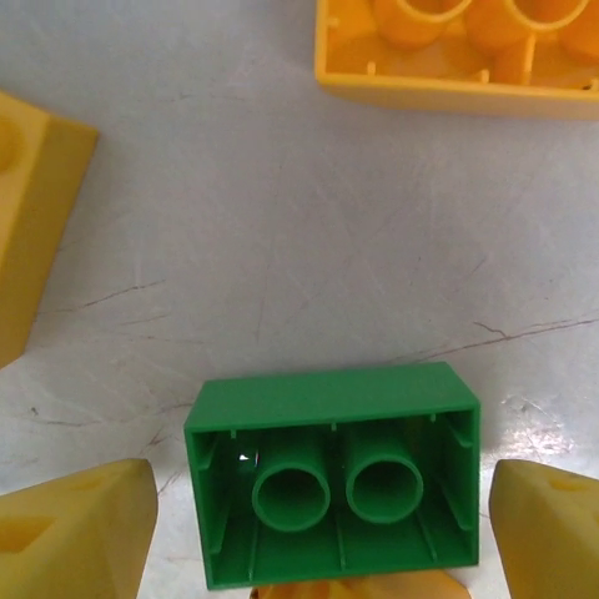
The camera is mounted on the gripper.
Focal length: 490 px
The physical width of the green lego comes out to 2 inches.
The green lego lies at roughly 3 inches from the camera.
